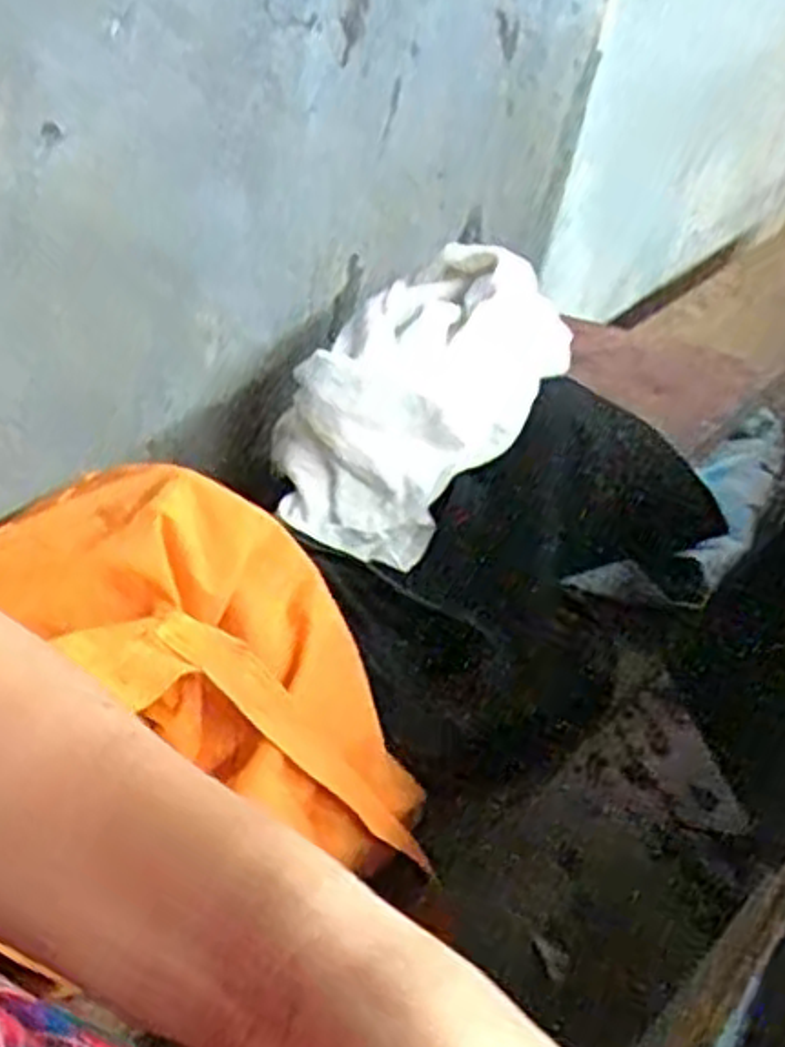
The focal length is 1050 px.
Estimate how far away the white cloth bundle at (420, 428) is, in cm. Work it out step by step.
Edge pixels: (526, 259), (303, 536)
Physical size: about 23.8 cm
Size in pixels = sqrt((526 - 303)^2 + (536 - 259)^2) = 356 px
Depth = focal length * physical size / size in pixels = 1050 * 23.8 / 356 = 70.2 cm
